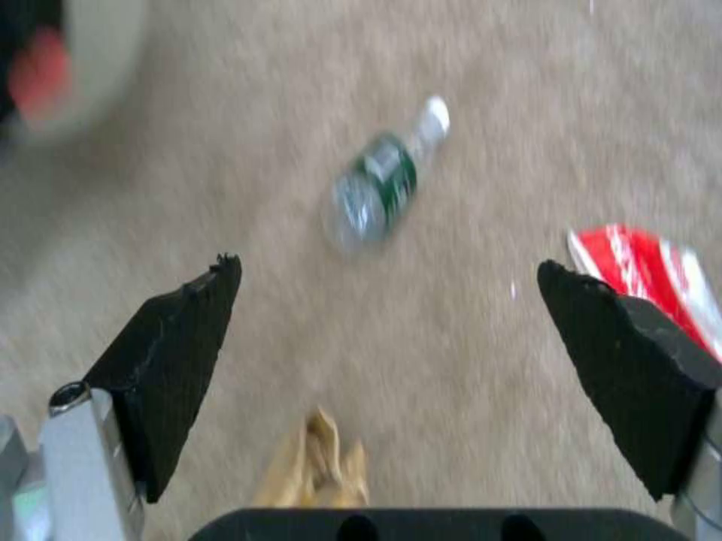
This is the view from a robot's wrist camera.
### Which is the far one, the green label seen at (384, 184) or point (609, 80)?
Point (609, 80) is the farther one.

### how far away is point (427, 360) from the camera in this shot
The depth is 0.339 m.

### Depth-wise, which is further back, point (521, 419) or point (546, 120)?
Point (546, 120) is deeper.

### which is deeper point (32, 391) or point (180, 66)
point (180, 66)

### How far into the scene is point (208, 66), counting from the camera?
Maybe 0.420 m.

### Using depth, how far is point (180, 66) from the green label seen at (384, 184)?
The distance is about 0.274 m.

